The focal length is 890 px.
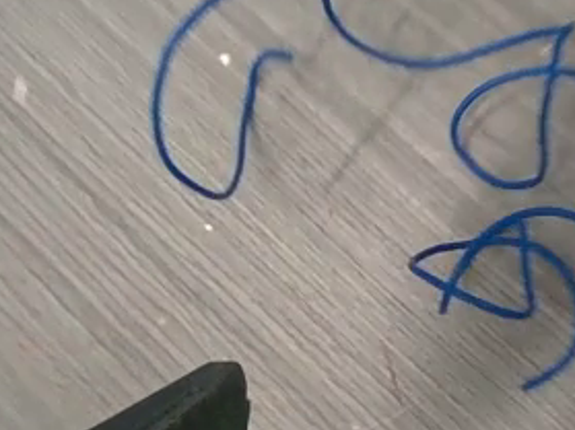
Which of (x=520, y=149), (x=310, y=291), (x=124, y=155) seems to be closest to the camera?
(x=520, y=149)

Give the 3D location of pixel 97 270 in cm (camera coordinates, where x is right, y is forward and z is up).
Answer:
(-5.2, 27.3, -1.7)

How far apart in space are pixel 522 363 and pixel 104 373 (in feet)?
0.409

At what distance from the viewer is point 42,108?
284 millimetres

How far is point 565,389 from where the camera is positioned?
20.5 cm

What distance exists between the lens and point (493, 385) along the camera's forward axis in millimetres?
213

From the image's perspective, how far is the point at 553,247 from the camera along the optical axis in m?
0.207

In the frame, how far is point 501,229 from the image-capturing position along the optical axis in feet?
0.702

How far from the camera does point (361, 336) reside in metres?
0.232

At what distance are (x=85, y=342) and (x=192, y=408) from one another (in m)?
0.155

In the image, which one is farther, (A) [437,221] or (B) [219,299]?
(B) [219,299]

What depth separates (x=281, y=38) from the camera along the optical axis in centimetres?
24.5

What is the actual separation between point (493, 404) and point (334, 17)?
0.352 ft

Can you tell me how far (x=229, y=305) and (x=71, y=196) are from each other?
6.1 centimetres

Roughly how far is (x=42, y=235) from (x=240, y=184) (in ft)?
0.224

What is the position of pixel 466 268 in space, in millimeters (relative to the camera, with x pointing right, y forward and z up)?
(45, 218, -13)

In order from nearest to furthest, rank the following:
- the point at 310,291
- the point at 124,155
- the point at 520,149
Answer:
the point at 520,149
the point at 310,291
the point at 124,155

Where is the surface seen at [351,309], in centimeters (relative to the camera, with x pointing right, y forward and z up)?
(1.7, 23.3, -2.5)

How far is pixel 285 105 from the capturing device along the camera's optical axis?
0.244 metres

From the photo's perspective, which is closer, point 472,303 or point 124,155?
point 472,303

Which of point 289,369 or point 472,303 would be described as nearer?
point 472,303

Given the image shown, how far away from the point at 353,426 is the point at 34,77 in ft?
0.461

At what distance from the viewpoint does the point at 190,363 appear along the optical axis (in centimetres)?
25.7
